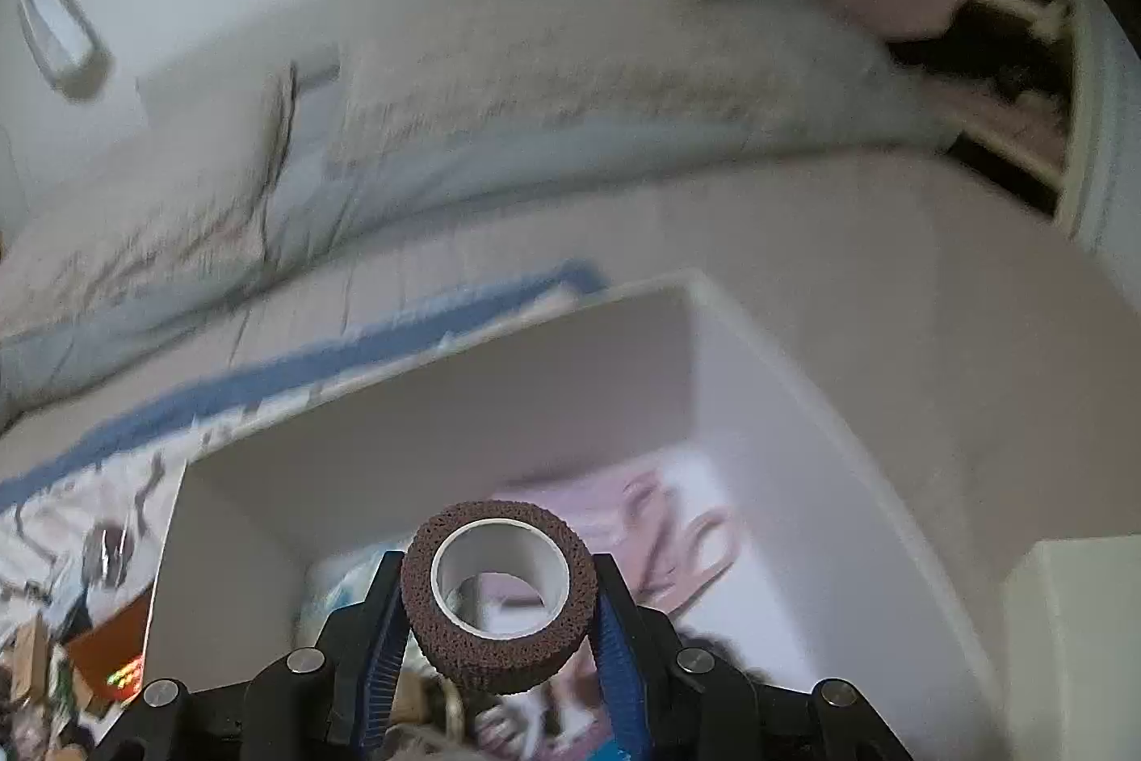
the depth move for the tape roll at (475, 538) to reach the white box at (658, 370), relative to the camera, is farther
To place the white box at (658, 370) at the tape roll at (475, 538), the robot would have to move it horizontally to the left in the image.
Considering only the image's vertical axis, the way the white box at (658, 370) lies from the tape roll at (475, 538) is up.
